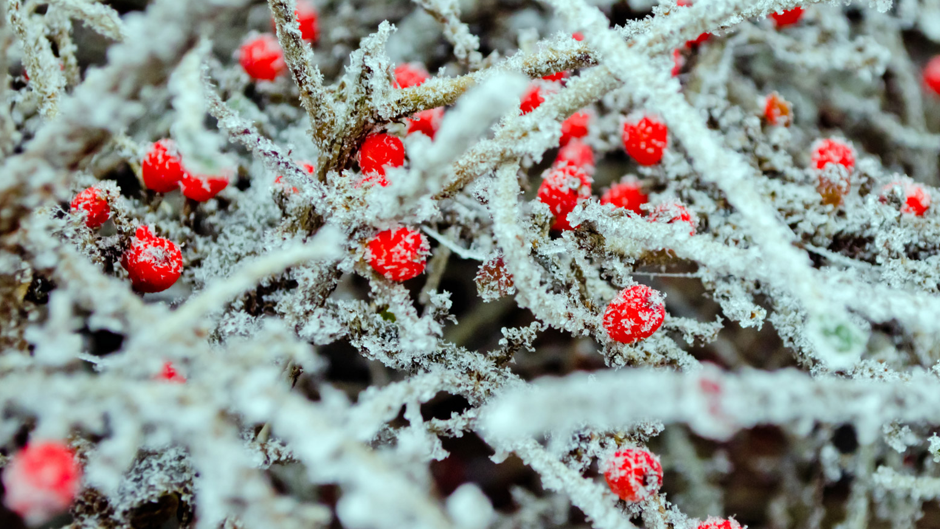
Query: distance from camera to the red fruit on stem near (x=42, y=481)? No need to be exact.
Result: From the lens, the red fruit on stem near (x=42, y=481) is about 89 mm away.
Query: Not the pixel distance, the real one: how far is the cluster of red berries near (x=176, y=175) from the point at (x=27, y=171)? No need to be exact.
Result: In the real scene, the cluster of red berries near (x=176, y=175) and the point at (x=27, y=171) are separated by 51 mm, point to point.
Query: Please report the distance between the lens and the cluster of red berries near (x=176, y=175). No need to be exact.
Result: In camera coordinates, the cluster of red berries near (x=176, y=175) has a depth of 141 mm.
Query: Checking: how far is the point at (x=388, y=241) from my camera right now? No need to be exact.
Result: The point at (x=388, y=241) is at a depth of 120 mm.
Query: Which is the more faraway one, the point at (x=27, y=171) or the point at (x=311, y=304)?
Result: Depth comparison of the point at (x=27, y=171) and the point at (x=311, y=304): the farther is the point at (x=311, y=304).
